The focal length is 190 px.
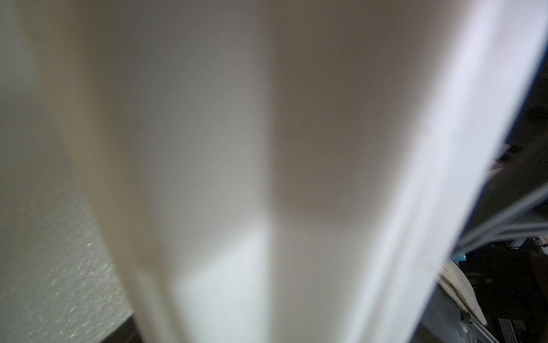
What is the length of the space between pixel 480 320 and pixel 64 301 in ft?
3.150

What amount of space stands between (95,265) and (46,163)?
12.6 cm

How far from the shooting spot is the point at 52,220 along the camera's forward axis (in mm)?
206

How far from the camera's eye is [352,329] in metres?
0.065

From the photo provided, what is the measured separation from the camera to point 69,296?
19.1 cm

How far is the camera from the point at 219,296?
205 mm

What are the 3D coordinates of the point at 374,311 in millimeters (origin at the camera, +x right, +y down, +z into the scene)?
(121, 157, 227)

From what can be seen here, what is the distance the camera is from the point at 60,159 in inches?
9.03

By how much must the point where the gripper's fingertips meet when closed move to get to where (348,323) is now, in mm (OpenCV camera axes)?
(27, 1, -27)

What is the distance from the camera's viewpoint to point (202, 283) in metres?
0.199

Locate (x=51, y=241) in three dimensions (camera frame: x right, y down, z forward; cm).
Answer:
(-23.2, 7.0, 19.9)

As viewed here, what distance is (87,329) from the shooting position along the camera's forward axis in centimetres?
18.9

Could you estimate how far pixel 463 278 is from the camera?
62.9 centimetres

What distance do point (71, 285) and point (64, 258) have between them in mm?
27

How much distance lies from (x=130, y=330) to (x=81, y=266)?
0.219 m

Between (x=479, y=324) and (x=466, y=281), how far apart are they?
0.112 meters

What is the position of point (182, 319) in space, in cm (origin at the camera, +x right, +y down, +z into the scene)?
(-3.0, 4.7, 6.4)

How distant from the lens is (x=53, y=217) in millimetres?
207

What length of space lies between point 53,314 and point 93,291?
1.14 inches
